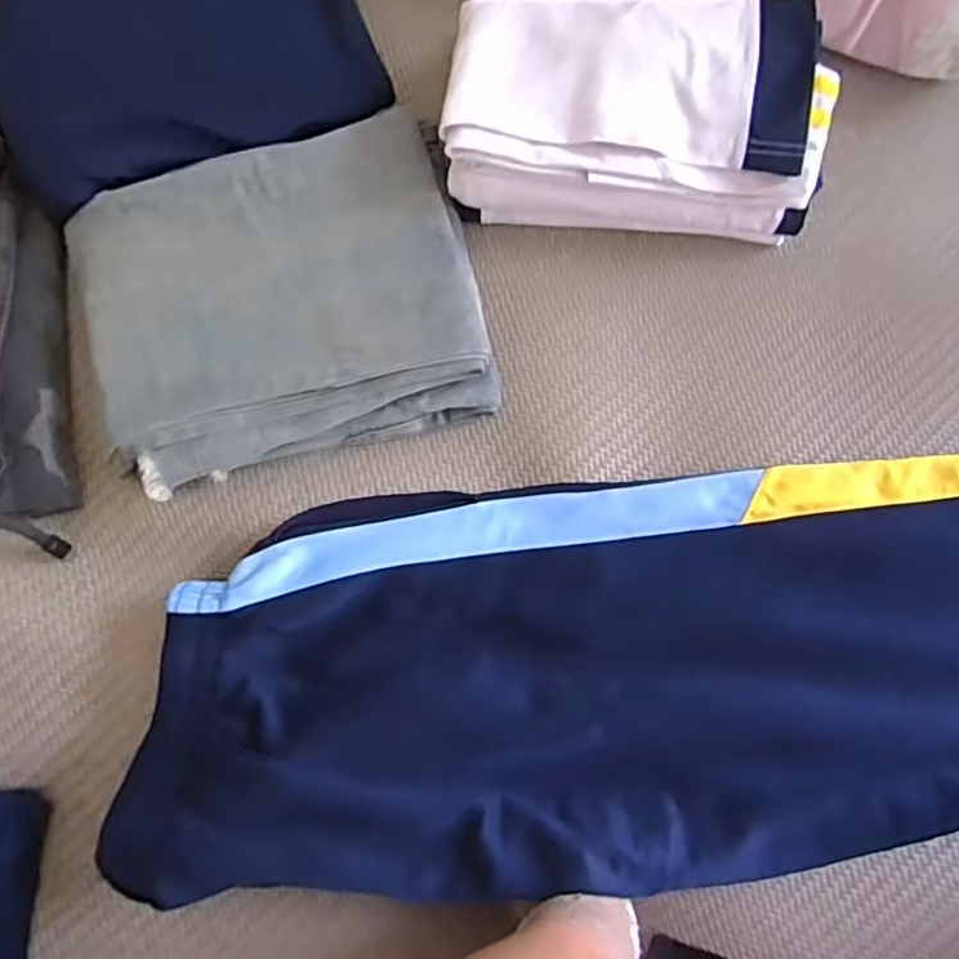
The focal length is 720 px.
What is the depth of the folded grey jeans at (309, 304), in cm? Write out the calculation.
Edge pixels: (88, 352), (467, 252)
Real size: about 27.4 cm
Size in pixels = sqrt((467 - 88)^2 + (352 - 252)^2) = 392 px
Distance from the camera = focal length * real size / size in pixels = 720 * 27.4 / 392 = 50.3 cm
